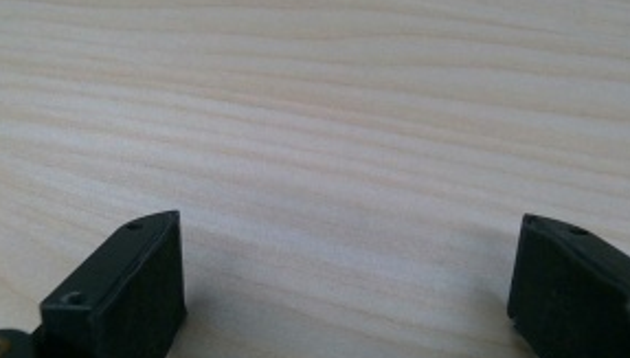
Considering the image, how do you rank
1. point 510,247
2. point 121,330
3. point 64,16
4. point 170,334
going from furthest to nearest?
1. point 64,16
2. point 510,247
3. point 170,334
4. point 121,330

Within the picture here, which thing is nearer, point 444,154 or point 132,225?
point 132,225

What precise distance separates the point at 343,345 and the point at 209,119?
0.230ft

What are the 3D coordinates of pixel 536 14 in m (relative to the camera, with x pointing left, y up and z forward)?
(-0.071, 0.053, 0.159)

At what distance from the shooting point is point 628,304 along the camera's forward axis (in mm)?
63

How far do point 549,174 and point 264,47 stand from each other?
88 mm

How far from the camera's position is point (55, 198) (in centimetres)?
11.6

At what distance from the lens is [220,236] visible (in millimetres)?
112

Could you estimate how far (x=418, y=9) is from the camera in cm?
15.9

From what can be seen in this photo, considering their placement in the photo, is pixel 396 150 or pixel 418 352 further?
pixel 396 150

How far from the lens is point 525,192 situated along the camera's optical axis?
0.121 meters

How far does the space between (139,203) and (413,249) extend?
0.067 metres

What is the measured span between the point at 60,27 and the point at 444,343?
145 mm

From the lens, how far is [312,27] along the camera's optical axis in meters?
0.153

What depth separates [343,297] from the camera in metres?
0.105

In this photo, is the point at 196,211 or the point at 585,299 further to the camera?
the point at 196,211

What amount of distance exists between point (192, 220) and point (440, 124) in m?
0.071

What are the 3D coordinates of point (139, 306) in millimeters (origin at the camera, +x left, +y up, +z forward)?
(26, -19, 68)

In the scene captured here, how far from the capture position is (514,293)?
101 millimetres

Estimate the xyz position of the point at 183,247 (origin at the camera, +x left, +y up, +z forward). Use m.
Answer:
(0.031, -0.016, 0.110)

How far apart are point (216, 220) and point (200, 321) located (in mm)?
25

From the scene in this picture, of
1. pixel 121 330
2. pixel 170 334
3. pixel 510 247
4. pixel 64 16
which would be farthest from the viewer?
pixel 64 16

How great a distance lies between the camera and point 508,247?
113 mm
